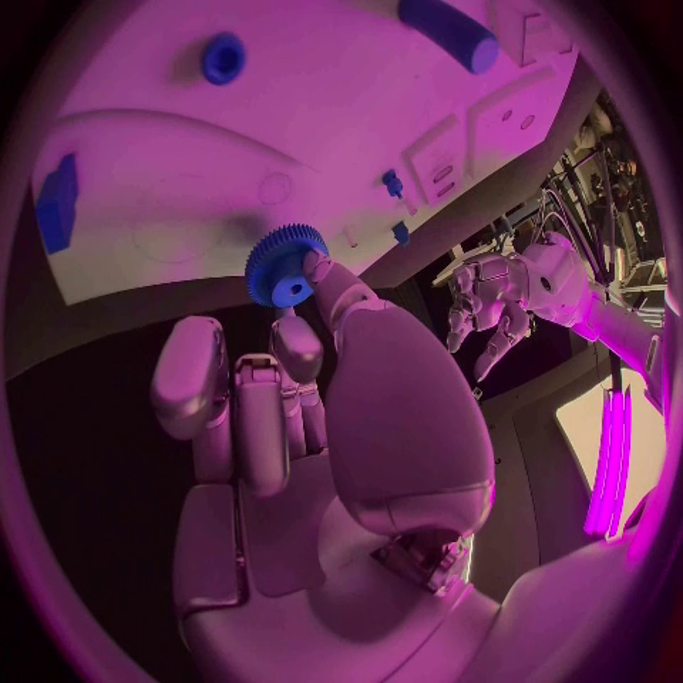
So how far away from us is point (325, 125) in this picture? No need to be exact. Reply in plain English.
Estimated at 8cm.

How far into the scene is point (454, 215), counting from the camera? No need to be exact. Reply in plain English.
About 30cm from the camera.

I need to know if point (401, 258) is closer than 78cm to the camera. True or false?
true

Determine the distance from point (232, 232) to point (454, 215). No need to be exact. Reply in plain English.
approx 37cm

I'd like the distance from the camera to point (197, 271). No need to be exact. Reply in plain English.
13cm.

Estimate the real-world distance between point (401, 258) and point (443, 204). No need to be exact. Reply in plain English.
18cm or so.

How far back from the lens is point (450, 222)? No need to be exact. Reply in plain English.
Somewhere near 32cm.

